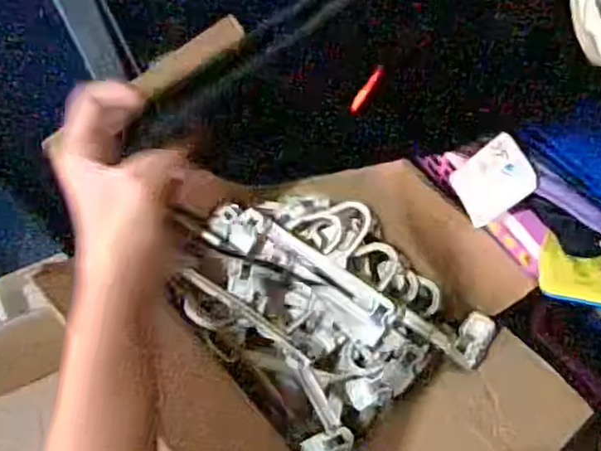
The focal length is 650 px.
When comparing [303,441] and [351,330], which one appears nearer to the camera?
[303,441]

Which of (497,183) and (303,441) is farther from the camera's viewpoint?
(303,441)

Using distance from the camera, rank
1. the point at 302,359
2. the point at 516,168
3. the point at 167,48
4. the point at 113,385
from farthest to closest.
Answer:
the point at 302,359 → the point at 167,48 → the point at 516,168 → the point at 113,385

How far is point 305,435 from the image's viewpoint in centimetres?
72.9

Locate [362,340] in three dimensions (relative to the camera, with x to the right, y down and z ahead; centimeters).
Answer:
(7.6, 14.1, 79.9)

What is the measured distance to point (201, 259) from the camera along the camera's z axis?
0.85 metres

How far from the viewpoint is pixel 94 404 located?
37.6cm

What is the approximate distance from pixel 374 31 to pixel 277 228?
0.981 ft

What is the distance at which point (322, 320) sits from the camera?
2.758 ft

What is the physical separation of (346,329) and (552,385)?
0.25 metres

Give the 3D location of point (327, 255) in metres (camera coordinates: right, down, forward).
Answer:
(0.034, 0.038, 0.828)

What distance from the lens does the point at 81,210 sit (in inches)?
14.16

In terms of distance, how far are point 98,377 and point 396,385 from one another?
47.5 cm

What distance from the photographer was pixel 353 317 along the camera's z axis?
810mm

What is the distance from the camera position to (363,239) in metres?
0.85

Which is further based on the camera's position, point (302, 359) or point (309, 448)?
point (302, 359)

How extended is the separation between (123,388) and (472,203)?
315 millimetres

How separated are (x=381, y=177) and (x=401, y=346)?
10.64 inches

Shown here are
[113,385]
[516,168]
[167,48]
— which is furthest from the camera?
[167,48]

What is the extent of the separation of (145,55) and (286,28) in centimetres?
15.2

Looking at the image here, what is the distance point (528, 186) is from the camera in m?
0.51

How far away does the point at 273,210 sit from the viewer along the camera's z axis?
2.948 feet

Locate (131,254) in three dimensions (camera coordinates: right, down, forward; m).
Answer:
(-0.092, 0.016, 0.361)
